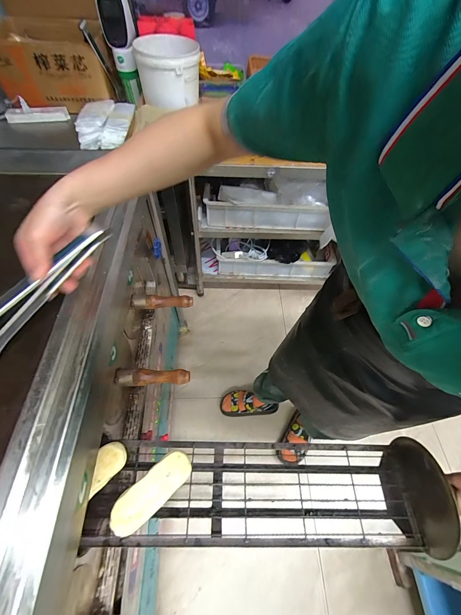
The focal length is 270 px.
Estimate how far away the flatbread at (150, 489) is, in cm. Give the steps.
Opposite edges: (111, 530), (188, 458)
Physical span: about 18.6 cm
Apparent span = sqrt((188 - 111)^2 + (530 - 458)^2) = 105 px
Distance = focal length * physical span / apparent span = 270 * 18.6 / 105 = 47.8 cm
